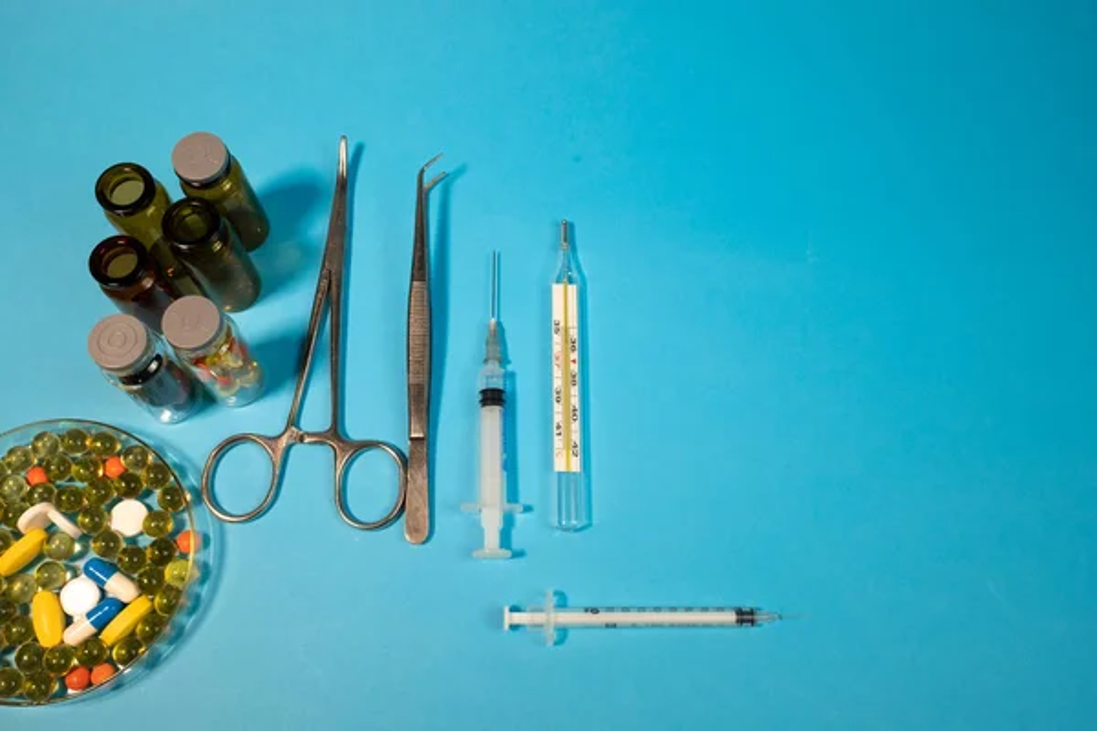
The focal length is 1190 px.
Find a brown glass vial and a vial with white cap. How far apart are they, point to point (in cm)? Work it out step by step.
Brown glass vial: at (141, 214), depth ≈ 43.4 cm
Vial with white cap: at (220, 185), depth ≈ 44.4 cm
Gap across the image ≈ 2.9 cm
Depth gap = 44.4 − 43.4 = 1.0 cm
Total distance = √(gap across the image² + depth gap²) = √(2.9² + 1.0²) = 3.1 cm
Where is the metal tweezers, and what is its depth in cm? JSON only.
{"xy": [419, 368], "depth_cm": 45.0}
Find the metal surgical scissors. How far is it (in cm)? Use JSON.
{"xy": [333, 434], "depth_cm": 45.2}
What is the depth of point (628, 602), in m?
0.450
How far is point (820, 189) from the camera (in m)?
0.519
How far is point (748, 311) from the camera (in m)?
0.495
